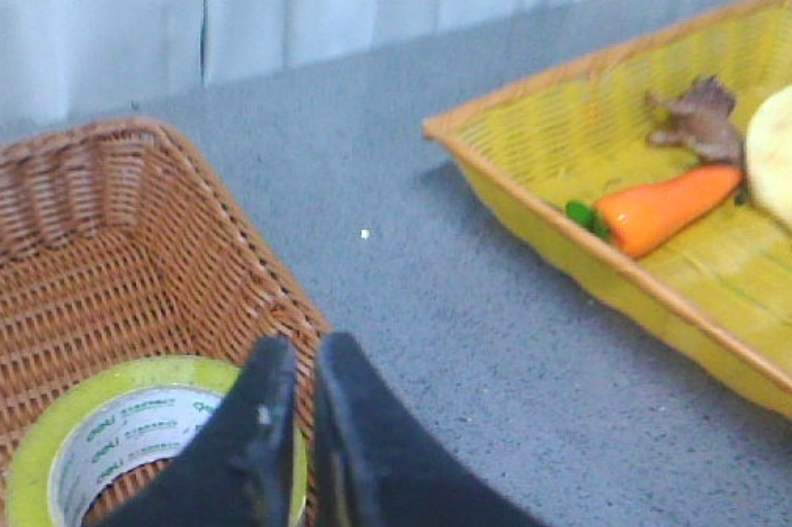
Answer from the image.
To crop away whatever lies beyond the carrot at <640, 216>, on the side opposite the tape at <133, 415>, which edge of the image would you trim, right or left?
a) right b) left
a
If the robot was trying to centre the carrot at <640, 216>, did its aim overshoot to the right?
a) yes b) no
b
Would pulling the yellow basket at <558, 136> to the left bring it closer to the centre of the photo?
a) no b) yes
b
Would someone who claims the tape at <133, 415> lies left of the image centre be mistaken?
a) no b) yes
a
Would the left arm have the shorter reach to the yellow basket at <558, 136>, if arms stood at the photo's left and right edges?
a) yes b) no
b
